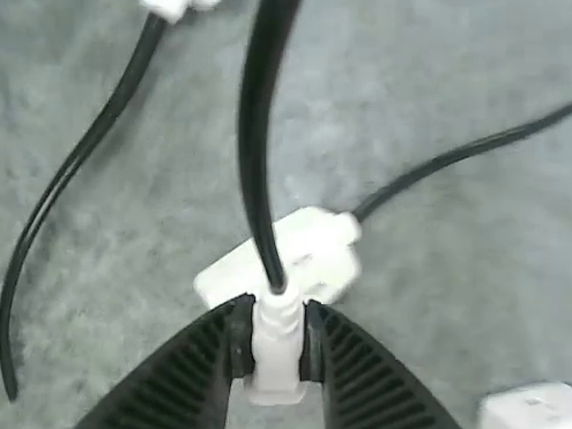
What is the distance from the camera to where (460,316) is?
214 mm

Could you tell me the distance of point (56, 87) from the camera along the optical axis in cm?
16.0

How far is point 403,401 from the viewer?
0.095 metres

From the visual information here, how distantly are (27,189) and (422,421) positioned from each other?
0.433 ft

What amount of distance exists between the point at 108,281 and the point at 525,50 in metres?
0.178

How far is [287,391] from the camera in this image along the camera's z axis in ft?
0.394

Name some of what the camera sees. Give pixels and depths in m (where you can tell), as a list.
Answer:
- plug (276,360): 0.118 m
- outlet socket (303,256): 0.168 m
- thick cord (259,126)

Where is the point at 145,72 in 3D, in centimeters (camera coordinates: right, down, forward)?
(-4.3, -4.3, 16.3)

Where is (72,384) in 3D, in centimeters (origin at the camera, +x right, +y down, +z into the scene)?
(-7.0, 5.6, 17.3)

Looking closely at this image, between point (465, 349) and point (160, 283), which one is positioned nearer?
point (160, 283)

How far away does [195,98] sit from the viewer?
171mm

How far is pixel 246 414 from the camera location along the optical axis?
0.630ft

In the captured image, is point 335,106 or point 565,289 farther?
point 565,289

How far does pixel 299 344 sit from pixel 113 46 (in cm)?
10.6

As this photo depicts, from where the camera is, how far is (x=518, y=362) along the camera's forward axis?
0.742 ft

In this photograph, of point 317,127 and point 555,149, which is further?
point 555,149

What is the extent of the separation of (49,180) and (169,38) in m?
0.057

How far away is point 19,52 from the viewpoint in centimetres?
15.6
